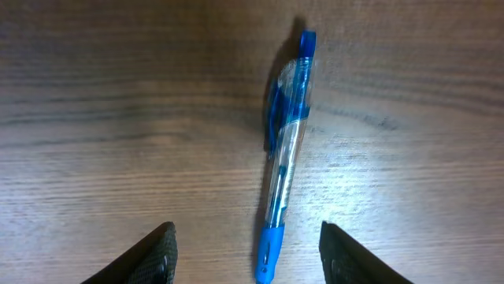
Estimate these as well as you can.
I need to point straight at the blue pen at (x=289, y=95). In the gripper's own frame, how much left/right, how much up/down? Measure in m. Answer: It's 0.016 meters to the right and 0.045 meters up.
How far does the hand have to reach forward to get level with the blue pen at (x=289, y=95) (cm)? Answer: Still 3.1 centimeters.
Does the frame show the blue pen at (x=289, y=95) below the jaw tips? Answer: No.
